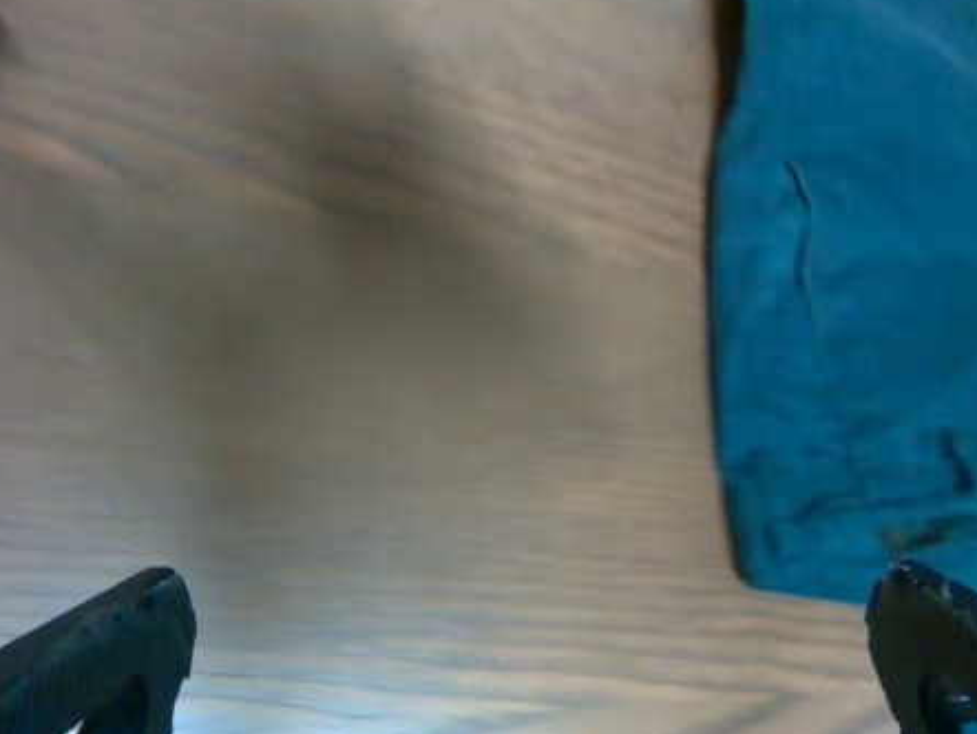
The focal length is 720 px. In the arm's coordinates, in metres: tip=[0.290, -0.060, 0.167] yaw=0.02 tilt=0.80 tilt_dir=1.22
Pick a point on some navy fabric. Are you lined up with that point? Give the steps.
Navy fabric: pixel (973, 273)
Going straight down, the gripper lands at: (350, 569)
Error right in the image ≈ 0.327 m
Error up in the image ≈ 0.160 m
Image right, in the arm's axes = (cos(yaw), sin(yaw)) = (cos(0.02), sin(0.02)) = (1.000, 0.020)
Image up, in the arm's axes = (-sin(yaw), cos(yaw)) = (-0.020, 1.000)
Move = error right · image right + error up · image up = 0.327 · (1.000, 0.020) + 0.160 · (-0.020, 1.000) = (0.324, 0.167) m
Goal = tip + move = (0.290, -0.060) + (0.324, 0.167) = (0.614, 0.107) m
Length of the move = √(0.324² + 0.167²) = 0.365 m
Lined up (within 0.02 m)? 0.365 ≥ 0.02, so no
